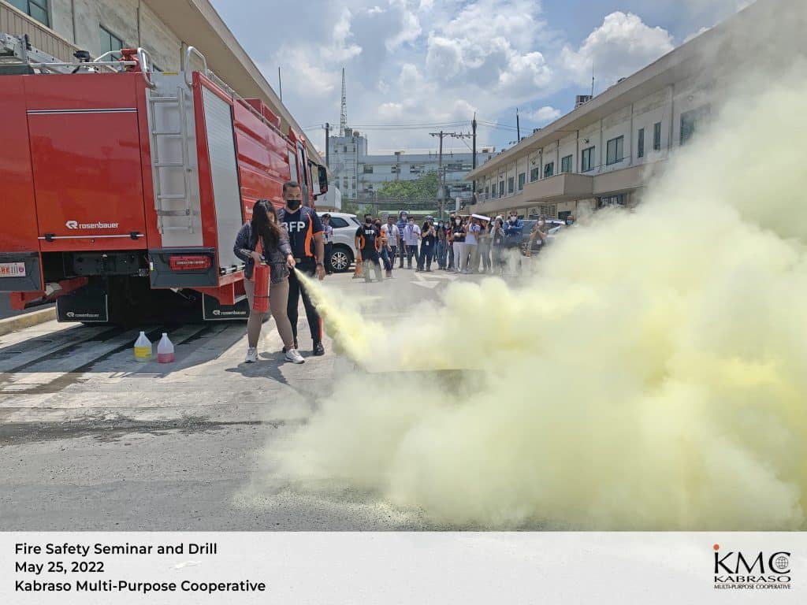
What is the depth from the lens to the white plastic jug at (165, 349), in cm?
622.7
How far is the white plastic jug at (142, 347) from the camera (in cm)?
633.2
